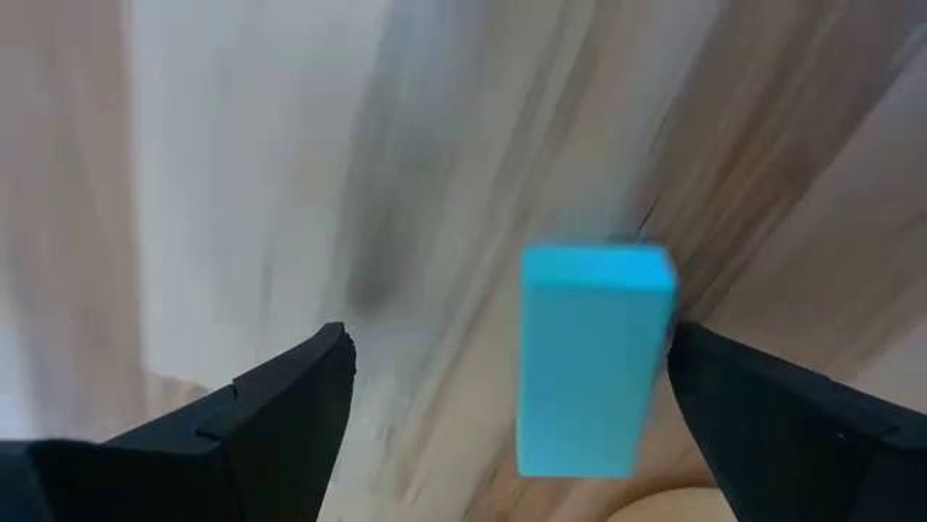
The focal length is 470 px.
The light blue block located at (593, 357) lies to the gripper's right.
